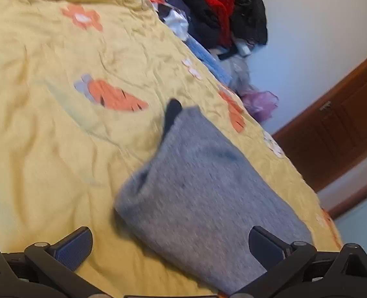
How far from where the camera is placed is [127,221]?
0.169 metres

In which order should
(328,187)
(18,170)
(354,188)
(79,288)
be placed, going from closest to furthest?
(79,288), (18,170), (354,188), (328,187)

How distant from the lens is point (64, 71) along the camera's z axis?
22.9 centimetres

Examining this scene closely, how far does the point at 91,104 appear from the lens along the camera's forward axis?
0.228 meters

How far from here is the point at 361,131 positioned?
82.07 inches

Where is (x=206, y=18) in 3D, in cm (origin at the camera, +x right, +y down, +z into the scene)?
(15.7, -85.4, 142.3)

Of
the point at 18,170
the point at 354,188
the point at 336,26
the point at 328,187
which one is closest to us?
the point at 18,170

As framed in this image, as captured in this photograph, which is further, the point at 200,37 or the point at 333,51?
the point at 333,51

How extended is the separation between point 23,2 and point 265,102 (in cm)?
198.6

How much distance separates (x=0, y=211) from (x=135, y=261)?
10.0 cm

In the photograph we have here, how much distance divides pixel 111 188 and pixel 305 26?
2414 millimetres

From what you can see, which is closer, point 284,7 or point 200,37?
point 200,37

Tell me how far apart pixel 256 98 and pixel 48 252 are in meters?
2.109

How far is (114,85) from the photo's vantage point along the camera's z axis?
284mm

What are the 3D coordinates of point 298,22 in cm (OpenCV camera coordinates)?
(108.4, -121.2, 188.6)

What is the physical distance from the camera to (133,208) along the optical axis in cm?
17.6

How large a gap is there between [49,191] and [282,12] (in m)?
2.415

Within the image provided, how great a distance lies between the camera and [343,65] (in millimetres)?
1919

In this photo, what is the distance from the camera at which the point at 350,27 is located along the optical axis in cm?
172.7

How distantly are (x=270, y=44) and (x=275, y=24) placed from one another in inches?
8.02

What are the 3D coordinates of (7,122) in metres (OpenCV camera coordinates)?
(-0.129, -0.023, 0.144)

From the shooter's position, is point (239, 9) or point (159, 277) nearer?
point (159, 277)

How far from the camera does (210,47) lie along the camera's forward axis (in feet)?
5.304
